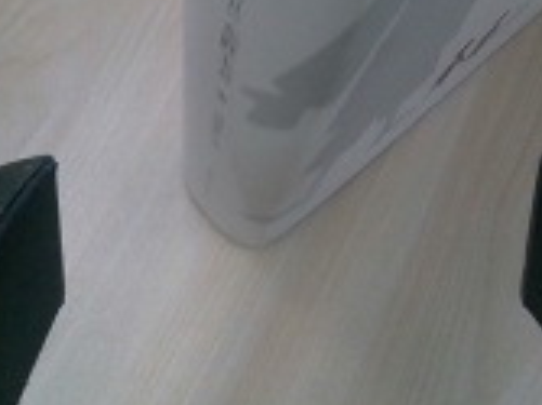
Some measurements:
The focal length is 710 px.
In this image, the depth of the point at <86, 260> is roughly 21.0 cm.
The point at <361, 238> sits 22.6 cm from the camera.
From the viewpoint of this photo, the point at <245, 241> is 21.4 cm away.
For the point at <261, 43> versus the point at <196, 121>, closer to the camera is the point at <261, 43>.
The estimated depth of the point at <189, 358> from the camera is 20.6 cm.
